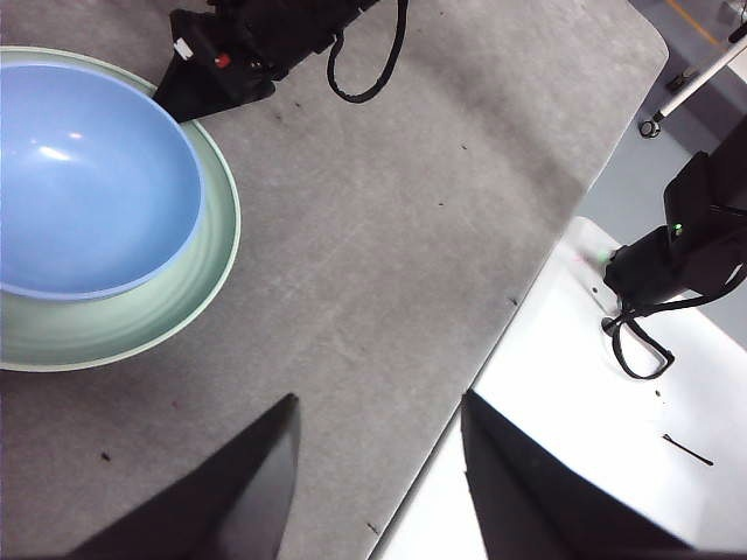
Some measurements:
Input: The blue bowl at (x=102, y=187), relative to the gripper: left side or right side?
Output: left
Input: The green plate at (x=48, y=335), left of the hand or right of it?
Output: left
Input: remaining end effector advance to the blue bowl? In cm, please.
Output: 22.3
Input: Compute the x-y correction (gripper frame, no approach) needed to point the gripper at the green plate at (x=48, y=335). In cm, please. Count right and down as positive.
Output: [-17.3, 5.2]
